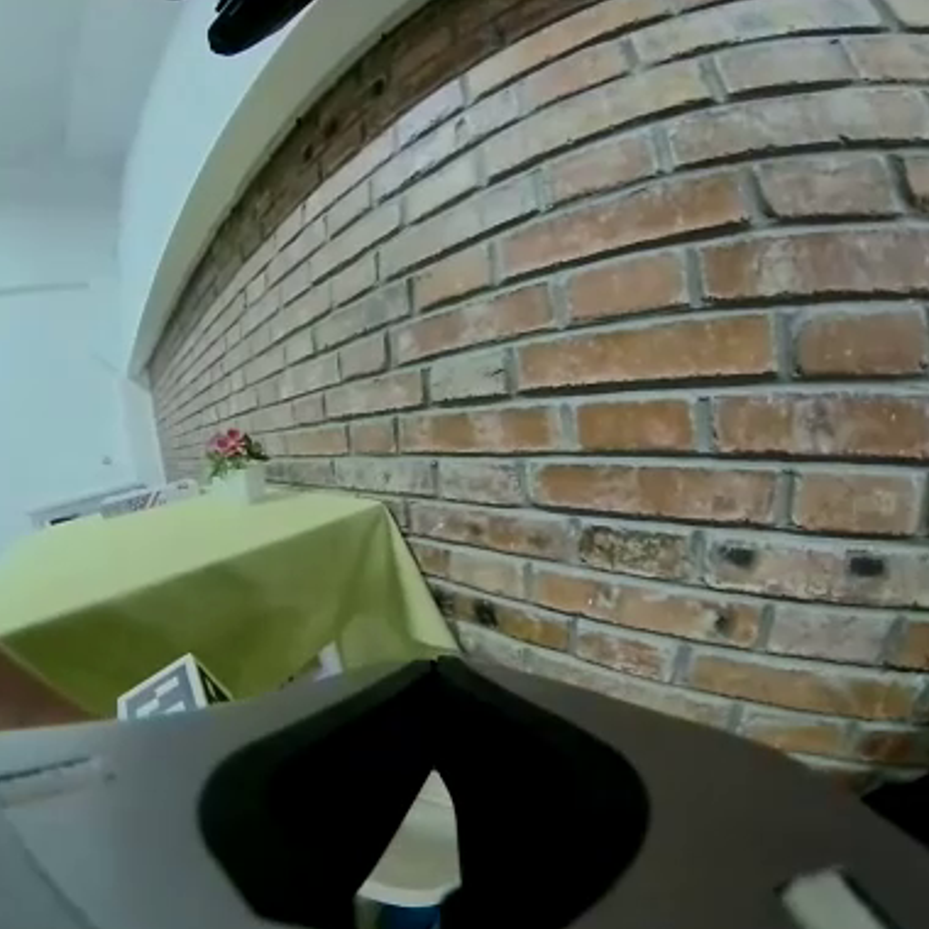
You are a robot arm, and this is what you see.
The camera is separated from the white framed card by 19.1 cm.
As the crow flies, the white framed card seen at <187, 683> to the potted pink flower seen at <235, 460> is 52.3 cm.
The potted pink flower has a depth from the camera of 63.5 cm.
